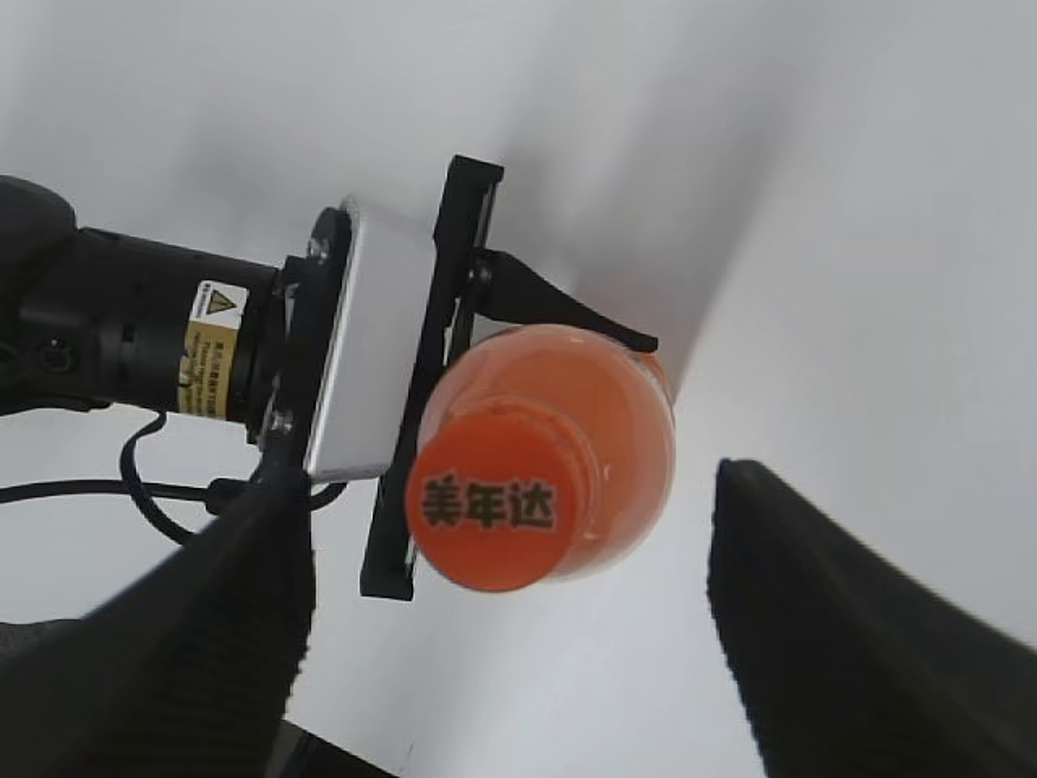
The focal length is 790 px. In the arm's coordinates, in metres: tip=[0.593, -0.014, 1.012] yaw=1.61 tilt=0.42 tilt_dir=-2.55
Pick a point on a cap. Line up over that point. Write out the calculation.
Cap: pixel (490, 500)
Spot straight below the gripper: (521, 516)
Error right in the image ~ -0.006 m
Error up in the image ~ 0.002 m
Image right, in the arm's axes = (cos(yaw), sin(yaw)) = (cos(1.61), sin(1.61)) = (-0.039, 0.999)
Image up, in the arm's axes = (-sin(yaw), cos(yaw)) = (-0.999, -0.039)
Move = error right * image right + error up * image up = -0.006 * (-0.039, 0.999) + 0.002 * (-0.999, -0.039) = (-0.002, -0.006) m
Target = tip + move = (0.593, -0.014) + (-0.002, -0.006) = (0.591, -0.020) m
Length of the move = sqrt((-0.002)**2 + (-0.006)**2) = 0.006 m
Lined up already (within 0.02 m)? 0.006 < 0.02, so yes
